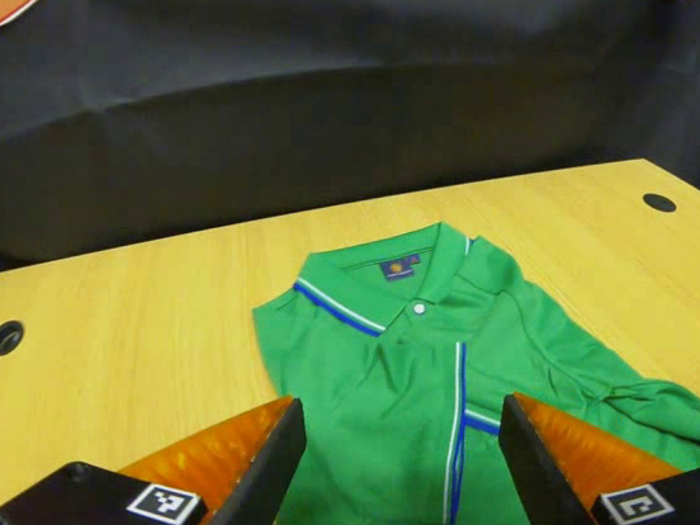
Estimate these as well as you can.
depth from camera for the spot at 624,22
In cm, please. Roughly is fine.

About 36 cm.

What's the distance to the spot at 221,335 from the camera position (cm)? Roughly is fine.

About 33 cm.

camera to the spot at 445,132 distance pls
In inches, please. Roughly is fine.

About 18 in.

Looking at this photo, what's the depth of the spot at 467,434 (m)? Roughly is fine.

About 0.23 m.

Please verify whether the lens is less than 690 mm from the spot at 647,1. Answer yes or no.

Yes.

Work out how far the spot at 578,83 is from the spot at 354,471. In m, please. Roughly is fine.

About 0.55 m.

